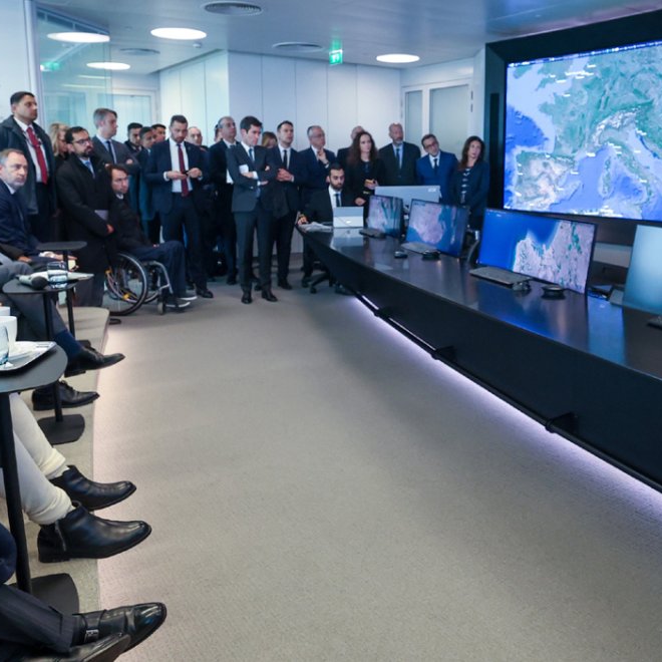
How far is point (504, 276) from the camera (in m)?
3.72
